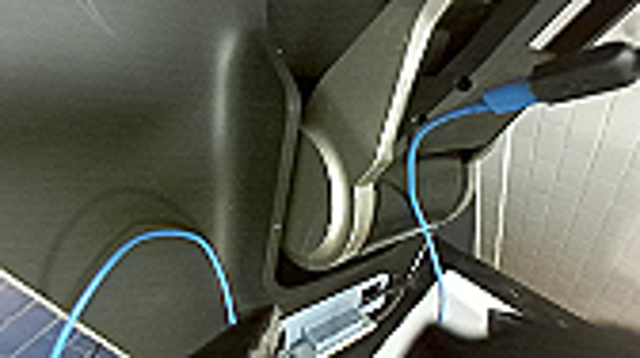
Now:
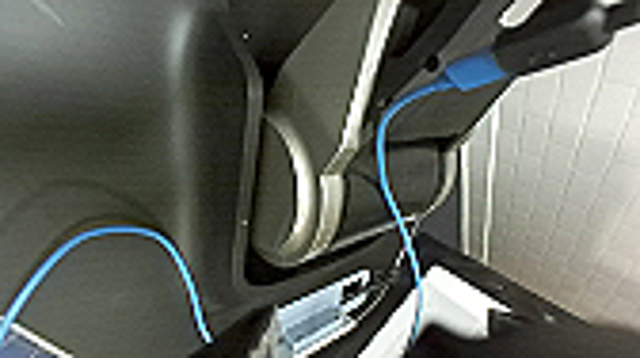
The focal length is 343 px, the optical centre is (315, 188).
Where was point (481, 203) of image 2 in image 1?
[492, 207]
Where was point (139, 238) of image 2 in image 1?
[183, 241]
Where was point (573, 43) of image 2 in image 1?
[606, 78]
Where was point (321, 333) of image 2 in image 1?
[344, 333]
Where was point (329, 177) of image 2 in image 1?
[363, 188]
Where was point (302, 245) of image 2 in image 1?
[337, 249]
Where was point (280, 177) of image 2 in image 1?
[314, 185]
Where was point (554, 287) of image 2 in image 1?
[568, 294]
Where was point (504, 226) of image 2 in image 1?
[517, 231]
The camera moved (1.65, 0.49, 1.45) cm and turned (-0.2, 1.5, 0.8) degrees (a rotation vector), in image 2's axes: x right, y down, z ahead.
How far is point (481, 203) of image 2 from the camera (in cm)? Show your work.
Same point in image 1: (492, 207)
Lens distortion: small
With the camera's turn undone = (492, 207) rotated by (0.2, -1.5, -0.8) degrees = (481, 203)
Shift in x = 481 - 481 = 0 px, too small to triangulate
Depth by eye ≈ 139.4 cm
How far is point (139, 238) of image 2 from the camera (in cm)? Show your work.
Same point in image 1: (183, 241)
Lens distortion: small
With the camera's turn undone = (183, 241) rotated by (0.2, -1.5, -0.8) degrees = (173, 242)
Shift in x = 173 - 139 = 34 px
Pixels from centre = 173 - 315 = -142 px
Depth = (focal length · move right - pixels from centre · move ahead) / shift = (343 · 1.65 - (-142) · 1.45) / 34 = (565.95 - (-205.9)) / 34 = 771.85 / 34 = 22.7 cm
